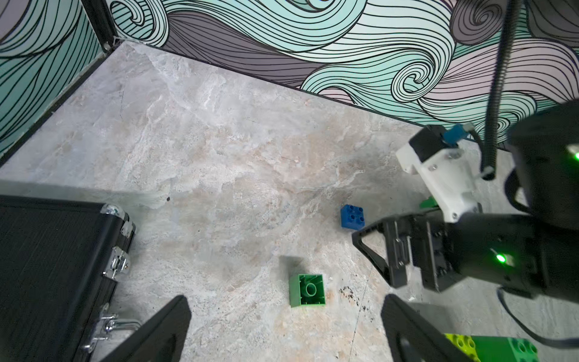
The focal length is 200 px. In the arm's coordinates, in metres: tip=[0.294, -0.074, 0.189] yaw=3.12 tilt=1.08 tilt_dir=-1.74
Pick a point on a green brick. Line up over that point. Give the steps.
Green brick: pixel (306, 284)
Going straight down, the gripper lands at: (245, 318)
Offset right in the image ≈ 0.066 m
Offset up in the image ≈ 0.032 m
Image right, in the arm's axes = (cos(yaw), sin(yaw)) = (cos(3.12), sin(3.12)) = (-1.000, 0.022)
Image up, in the arm's axes = (-sin(yaw), cos(yaw)) = (-0.022, -1.000)
Move = offset right × image right + offset up × image up = 0.066 × (-1.000, 0.022) + 0.032 × (-0.022, -1.000) = (-0.067, -0.031) m
Goal = tip + move = (0.294, -0.074) + (-0.067, -0.031) = (0.227, -0.105) m
Length of the move = √((-0.067)² + (-0.031)²) = 0.074 m
Lined up to begin with (within 0.02 m)? 0.074 ≥ 0.02, so no
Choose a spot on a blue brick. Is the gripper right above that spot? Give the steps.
Blue brick: pixel (350, 213)
Going straight down, the gripper lands at: (245, 318)
Offset right in the image ≈ 0.158 m
Offset up in the image ≈ 0.142 m
Image right, in the arm's axes = (cos(yaw), sin(yaw)) = (cos(3.12), sin(3.12)) = (-1.000, 0.022)
Image up, in the arm's axes = (-sin(yaw), cos(yaw)) = (-0.022, -1.000)
Move = offset right × image right + offset up × image up = 0.158 × (-1.000, 0.022) + 0.142 × (-0.022, -1.000) = (-0.161, -0.139) m
Goal = tip + move = (0.294, -0.074) + (-0.161, -0.139) = (0.133, -0.213) m
Length of the move = √((-0.161)² + (-0.139)²) = 0.213 m
Lined up (within 0.02 m)? 0.213 ≥ 0.02, so no
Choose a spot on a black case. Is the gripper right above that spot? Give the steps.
Black case: pixel (59, 238)
Going straight down, the gripper lands at: (245, 318)
Offset right in the image ≈ -0.182 m
Offset up in the image ≈ 0.054 m
Image right, in the arm's axes = (cos(yaw), sin(yaw)) = (cos(3.12), sin(3.12)) = (-1.000, 0.022)
Image up, in the arm's axes = (-sin(yaw), cos(yaw)) = (-0.022, -1.000)
Move = offset right × image right + offset up × image up = -0.182 × (-1.000, 0.022) + 0.054 × (-0.022, -1.000) = (0.181, -0.058) m
Goal = tip + move = (0.294, -0.074) + (0.181, -0.058) = (0.475, -0.132) m
Length of the move = √(0.181² + (-0.058)²) = 0.190 m
Lined up (within 0.02 m)? 0.190 ≥ 0.02, so no
